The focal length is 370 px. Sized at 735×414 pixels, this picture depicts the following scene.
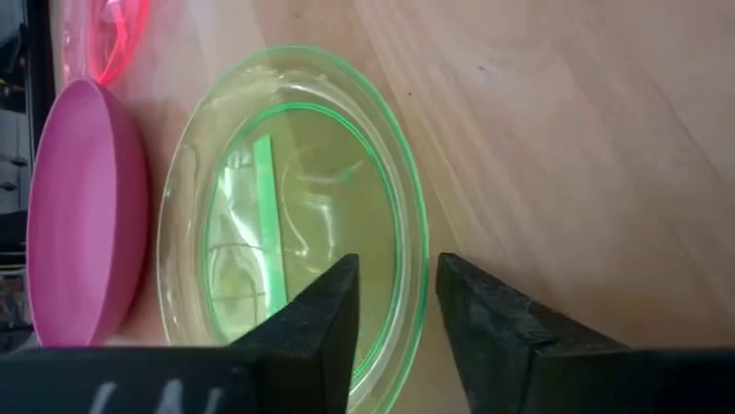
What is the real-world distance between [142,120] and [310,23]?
15.7cm

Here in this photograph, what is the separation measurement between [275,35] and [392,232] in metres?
0.10

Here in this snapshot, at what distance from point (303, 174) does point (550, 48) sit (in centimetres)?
9.1

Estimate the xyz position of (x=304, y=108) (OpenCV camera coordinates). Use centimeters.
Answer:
(-2.6, -4.0, 14.6)

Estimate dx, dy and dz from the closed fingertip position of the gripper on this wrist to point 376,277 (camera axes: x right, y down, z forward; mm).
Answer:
(-8, 3, 10)

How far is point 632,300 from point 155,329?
0.23m

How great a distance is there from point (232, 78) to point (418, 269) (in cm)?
13.3

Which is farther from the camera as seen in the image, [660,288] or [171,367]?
[660,288]

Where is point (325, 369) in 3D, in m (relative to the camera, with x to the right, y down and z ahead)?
(-0.008, 0.027, 0.062)

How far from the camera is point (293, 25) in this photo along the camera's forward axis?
15.3 centimetres

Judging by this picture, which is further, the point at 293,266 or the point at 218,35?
the point at 218,35

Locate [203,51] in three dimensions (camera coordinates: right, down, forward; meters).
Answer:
(-0.089, -0.085, 0.197)

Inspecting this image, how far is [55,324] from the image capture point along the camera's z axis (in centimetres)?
27.4

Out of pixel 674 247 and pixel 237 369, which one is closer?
pixel 237 369

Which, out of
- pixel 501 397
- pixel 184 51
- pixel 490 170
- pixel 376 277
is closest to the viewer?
pixel 501 397

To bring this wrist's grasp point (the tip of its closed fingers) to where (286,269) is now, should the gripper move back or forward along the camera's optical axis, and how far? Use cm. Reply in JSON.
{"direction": "forward", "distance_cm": 3.6}

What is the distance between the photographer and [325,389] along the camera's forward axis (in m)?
0.06

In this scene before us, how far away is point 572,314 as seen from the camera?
8.6cm

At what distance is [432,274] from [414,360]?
0.03 m

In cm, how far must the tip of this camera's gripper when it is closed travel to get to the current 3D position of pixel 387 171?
3.3

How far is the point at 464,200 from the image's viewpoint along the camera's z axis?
0.10m

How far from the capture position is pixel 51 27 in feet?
1.30

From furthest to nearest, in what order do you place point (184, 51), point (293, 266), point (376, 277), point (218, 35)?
point (184, 51) → point (218, 35) → point (293, 266) → point (376, 277)

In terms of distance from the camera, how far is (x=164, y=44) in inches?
8.92

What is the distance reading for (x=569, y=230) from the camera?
0.286 feet

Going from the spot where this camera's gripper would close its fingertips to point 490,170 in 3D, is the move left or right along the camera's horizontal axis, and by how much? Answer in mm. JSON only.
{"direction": "right", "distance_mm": 22}

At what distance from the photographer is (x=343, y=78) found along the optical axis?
5.28 inches
